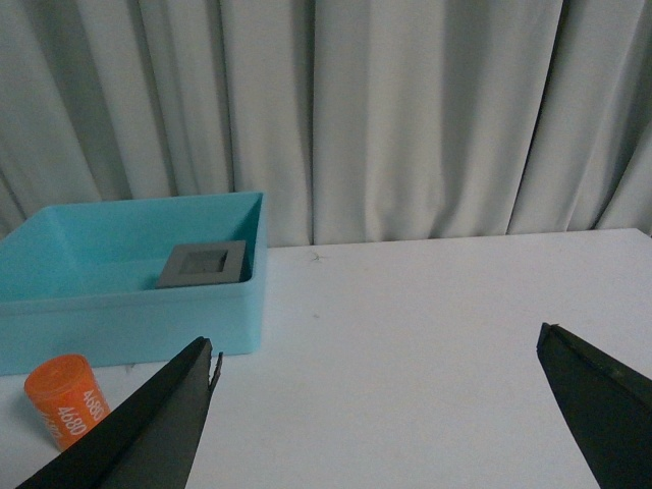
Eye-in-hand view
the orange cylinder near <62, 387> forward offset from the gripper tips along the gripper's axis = 14.9 cm
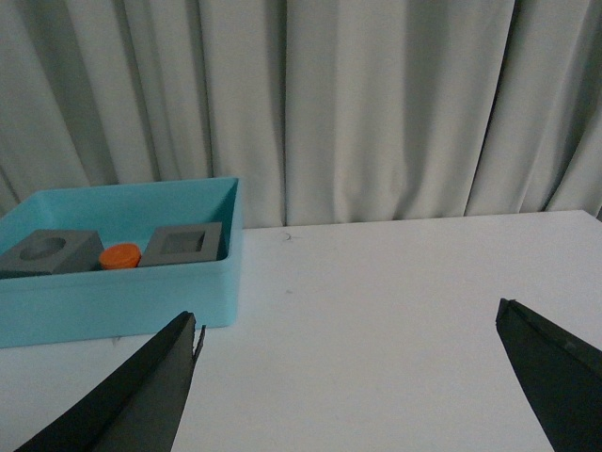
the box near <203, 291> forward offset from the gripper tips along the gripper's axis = 25.6 cm
